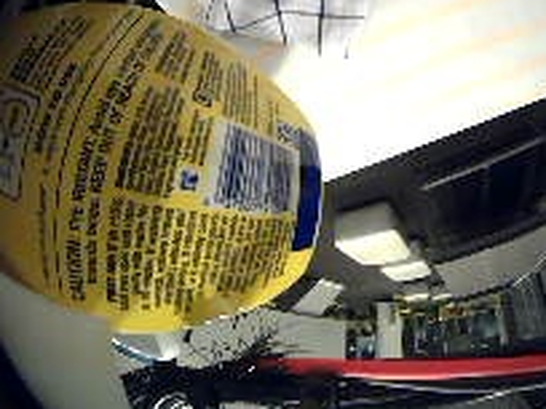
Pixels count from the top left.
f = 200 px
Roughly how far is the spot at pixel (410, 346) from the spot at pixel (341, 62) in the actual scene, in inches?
Estimated: 241.4 inches.
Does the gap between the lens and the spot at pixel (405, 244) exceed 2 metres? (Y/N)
N
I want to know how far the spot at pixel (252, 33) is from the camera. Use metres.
The spot at pixel (252, 33) sits about 0.202 metres away.
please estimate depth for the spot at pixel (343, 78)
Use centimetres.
The spot at pixel (343, 78) sits about 23.6 centimetres away.
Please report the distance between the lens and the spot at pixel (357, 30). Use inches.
Maybe 5.9 inches.
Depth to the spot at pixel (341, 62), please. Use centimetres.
Maybe 21.8 centimetres.
